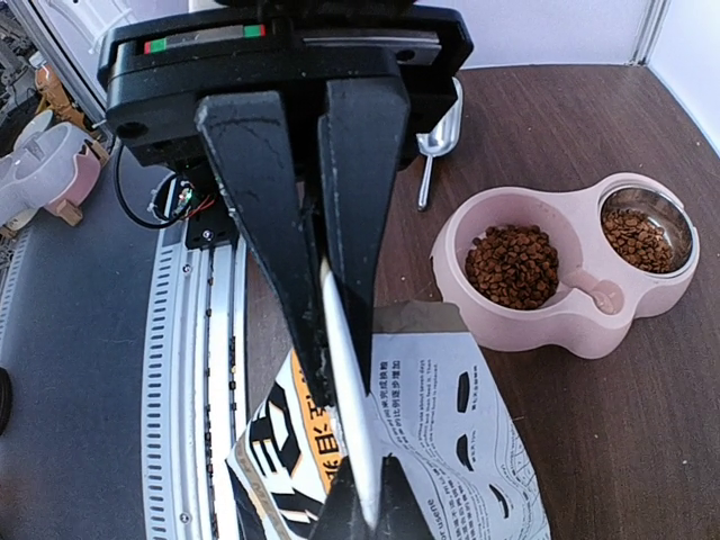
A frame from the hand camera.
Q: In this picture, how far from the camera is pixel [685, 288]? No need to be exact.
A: 30 cm.
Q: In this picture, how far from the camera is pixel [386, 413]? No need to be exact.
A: 12 cm.
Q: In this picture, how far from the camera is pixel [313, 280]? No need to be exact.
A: 8 cm.
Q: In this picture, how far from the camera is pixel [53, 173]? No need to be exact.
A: 43 cm.
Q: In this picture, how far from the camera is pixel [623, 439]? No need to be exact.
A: 27 cm.
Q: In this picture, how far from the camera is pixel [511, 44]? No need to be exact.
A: 54 cm.
